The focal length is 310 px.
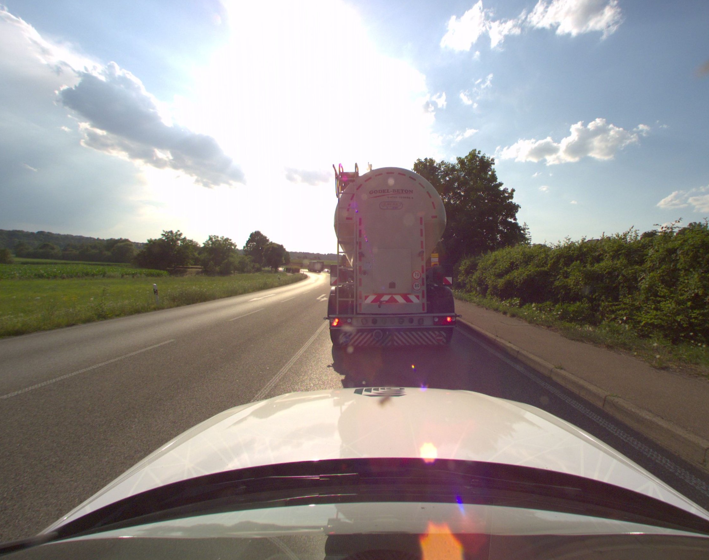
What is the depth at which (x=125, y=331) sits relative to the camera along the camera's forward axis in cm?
848

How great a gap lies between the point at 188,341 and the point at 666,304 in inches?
376

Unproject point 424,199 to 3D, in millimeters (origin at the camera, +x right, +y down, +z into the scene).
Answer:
(1452, -1648, 6221)

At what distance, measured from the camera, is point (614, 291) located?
666 centimetres

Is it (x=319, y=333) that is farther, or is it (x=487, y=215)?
(x=487, y=215)

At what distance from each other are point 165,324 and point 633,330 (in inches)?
461

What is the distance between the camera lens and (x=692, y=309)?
4770 mm

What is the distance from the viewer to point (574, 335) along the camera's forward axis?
6092mm

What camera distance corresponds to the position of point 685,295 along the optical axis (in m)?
4.97

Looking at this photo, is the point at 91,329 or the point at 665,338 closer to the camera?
the point at 665,338

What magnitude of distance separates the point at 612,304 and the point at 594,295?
54 cm

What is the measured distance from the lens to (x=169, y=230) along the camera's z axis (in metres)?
74.4

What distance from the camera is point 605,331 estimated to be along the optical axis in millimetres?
5981

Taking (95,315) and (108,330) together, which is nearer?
(108,330)

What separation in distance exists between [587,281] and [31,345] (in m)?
12.8

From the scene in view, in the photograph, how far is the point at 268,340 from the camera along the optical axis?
721 centimetres

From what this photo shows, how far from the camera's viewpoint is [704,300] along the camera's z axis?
4.74 meters

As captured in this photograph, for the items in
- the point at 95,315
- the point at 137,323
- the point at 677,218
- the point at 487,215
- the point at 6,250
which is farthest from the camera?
the point at 6,250

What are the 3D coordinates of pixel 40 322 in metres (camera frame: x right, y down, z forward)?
(-8.46, 1.11, 9.03)

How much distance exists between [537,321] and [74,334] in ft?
38.1

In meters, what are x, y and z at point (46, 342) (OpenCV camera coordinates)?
(-6.70, 1.33, 7.28)

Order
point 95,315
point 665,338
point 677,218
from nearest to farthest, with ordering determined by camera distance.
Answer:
point 665,338, point 677,218, point 95,315

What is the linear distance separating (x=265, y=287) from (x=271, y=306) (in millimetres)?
14619
